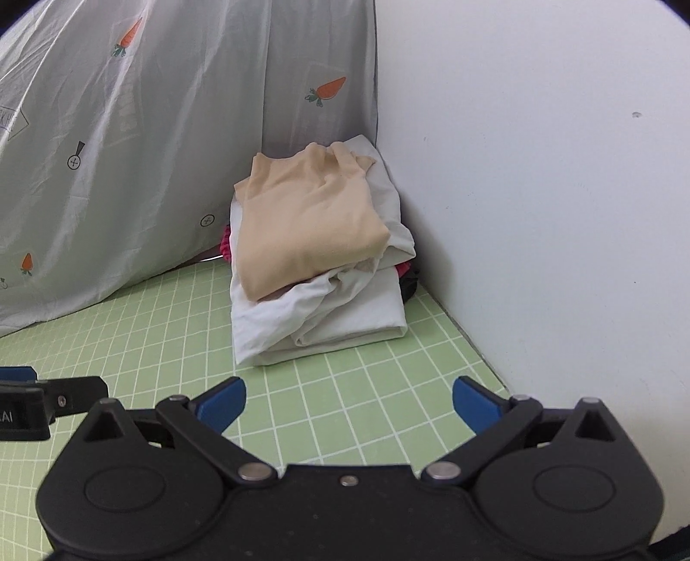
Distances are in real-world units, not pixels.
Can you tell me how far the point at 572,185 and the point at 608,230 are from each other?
0.140 ft

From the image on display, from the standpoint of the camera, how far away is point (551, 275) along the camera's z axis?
0.228 m

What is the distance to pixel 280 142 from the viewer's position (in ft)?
1.566

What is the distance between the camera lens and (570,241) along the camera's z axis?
0.198m

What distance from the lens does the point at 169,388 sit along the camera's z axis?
356 mm

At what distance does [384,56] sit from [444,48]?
0.510 feet

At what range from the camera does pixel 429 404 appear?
323mm

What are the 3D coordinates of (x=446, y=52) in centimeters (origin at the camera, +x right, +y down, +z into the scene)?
(9.7, -25.7, 25.2)

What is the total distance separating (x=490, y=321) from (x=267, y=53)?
1.533 feet

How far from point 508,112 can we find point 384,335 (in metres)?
0.291

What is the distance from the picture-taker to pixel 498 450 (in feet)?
0.199

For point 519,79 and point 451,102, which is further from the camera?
point 451,102

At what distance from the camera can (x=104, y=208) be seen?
409 millimetres

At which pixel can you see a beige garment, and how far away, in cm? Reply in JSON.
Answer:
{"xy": [302, 225], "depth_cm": 37.0}

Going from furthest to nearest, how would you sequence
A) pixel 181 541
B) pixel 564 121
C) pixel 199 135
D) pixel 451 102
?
1. pixel 199 135
2. pixel 451 102
3. pixel 564 121
4. pixel 181 541

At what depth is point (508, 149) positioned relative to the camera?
0.765 ft

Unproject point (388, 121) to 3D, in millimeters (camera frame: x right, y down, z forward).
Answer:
(53, -262, 424)

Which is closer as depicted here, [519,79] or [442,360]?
[519,79]
